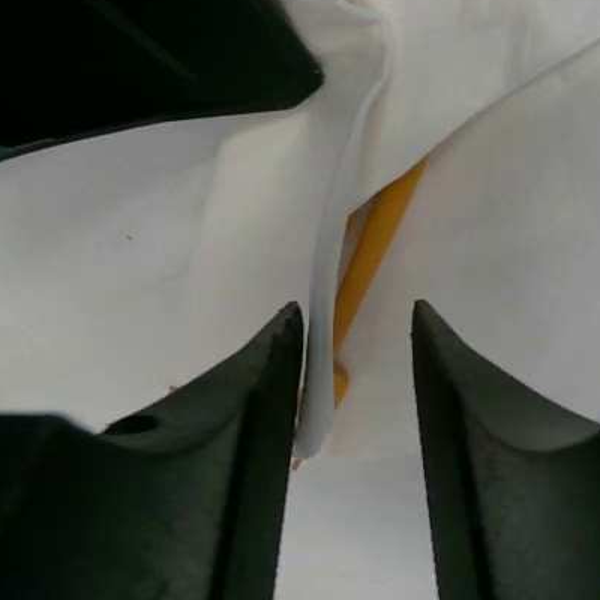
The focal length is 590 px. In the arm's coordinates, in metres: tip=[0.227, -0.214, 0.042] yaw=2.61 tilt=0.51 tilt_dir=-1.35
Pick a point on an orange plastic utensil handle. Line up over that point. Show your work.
Orange plastic utensil handle: at (380, 228)
Where the gripper would land: (397, 250)
Gap right in the image ≈ -0.005 m
Gap up in the image ≈ 0.008 m
Image right, in the arm's axes = (cos(yaw), sin(yaw)) = (cos(2.61), sin(2.61)) = (-0.862, 0.507)
Image up, in the arm's axes = (-sin(yaw), cos(yaw)) = (-0.507, -0.862)
Move = gap right × image right + gap up × image up = -0.005 × (-0.862, 0.507) + 0.008 × (-0.507, -0.862) = (0.000, -0.009) m
Target = tip + move = (0.227, -0.214) + (0.000, -0.009) = (0.227, -0.223) m
Length of the move = √(0.000² + (-0.009)²) = 0.009 m
Lined up already (within 0.02 m)? 0.009 < 0.02, so yes
